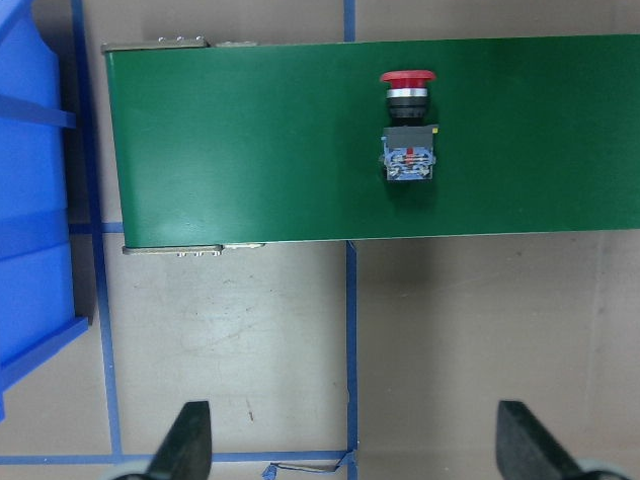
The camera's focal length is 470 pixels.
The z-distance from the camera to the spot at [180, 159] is 0.363m.
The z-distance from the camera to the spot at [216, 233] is 0.371m.
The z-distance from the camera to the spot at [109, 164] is 0.431m.
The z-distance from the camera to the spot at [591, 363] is 0.463m.
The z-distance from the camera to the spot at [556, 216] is 0.370m.
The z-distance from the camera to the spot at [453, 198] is 0.368m.
